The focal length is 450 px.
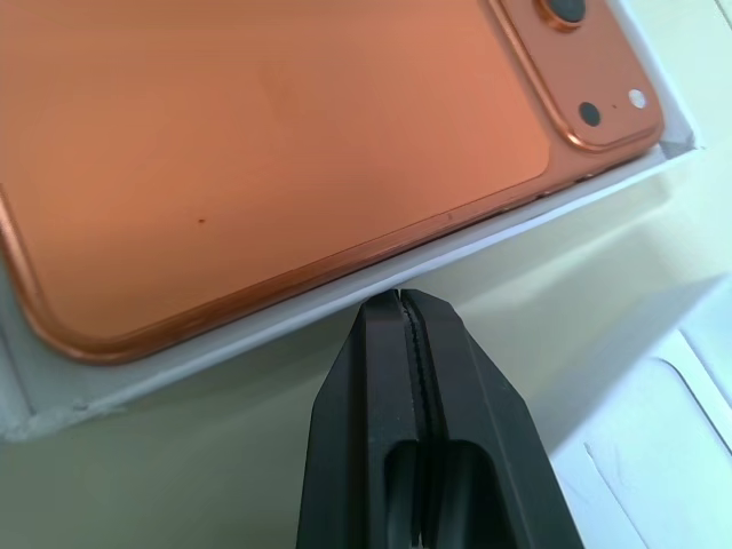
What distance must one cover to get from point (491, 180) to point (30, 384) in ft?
0.311

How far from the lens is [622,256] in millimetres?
145

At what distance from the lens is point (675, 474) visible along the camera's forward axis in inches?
4.59

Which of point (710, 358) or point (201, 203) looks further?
point (710, 358)

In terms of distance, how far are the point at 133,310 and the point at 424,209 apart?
0.057m

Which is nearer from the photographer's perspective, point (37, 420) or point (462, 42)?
point (37, 420)

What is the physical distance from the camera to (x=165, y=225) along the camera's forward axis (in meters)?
0.077

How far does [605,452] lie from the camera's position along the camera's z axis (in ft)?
0.369

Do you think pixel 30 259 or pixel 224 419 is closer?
pixel 30 259

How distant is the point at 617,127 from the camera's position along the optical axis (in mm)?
117

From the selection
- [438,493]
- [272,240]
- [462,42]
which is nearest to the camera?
[438,493]

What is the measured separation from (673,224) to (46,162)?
182 mm

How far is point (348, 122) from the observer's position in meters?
0.092

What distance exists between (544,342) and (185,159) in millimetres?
100

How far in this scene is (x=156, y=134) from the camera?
80 millimetres

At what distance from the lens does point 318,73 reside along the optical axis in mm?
92

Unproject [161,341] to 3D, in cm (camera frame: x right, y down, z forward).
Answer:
(-3.2, 1.1, 7.4)

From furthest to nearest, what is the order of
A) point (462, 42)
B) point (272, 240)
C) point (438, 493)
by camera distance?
1. point (462, 42)
2. point (272, 240)
3. point (438, 493)

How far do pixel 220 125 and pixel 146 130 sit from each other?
0.013 metres

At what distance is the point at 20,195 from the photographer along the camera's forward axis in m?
0.071

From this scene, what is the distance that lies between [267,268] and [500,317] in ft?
0.228

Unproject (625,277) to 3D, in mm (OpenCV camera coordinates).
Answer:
(84, 1, 142)

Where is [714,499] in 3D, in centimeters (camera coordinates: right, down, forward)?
(9.3, 5.9, 11.8)
